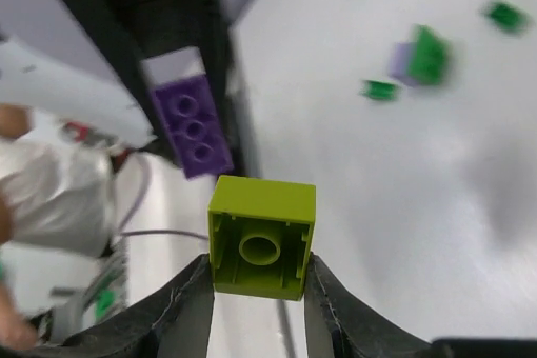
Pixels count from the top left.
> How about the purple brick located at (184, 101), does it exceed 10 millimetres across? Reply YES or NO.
YES
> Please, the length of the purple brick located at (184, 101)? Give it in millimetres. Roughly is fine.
about 60 millimetres
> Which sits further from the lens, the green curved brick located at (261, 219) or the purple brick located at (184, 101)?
the purple brick
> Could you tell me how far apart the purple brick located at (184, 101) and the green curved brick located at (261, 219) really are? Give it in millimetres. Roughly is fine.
about 137 millimetres
